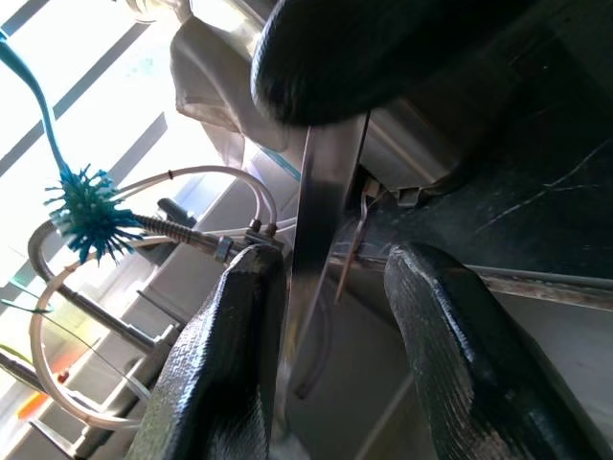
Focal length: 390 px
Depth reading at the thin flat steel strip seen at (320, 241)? approximately 9.9 centimeters
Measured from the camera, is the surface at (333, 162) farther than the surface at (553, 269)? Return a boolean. false
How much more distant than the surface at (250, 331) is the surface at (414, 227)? approximately 22.4 centimeters
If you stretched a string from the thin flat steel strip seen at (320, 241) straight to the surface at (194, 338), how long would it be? approximately 4.5 centimeters
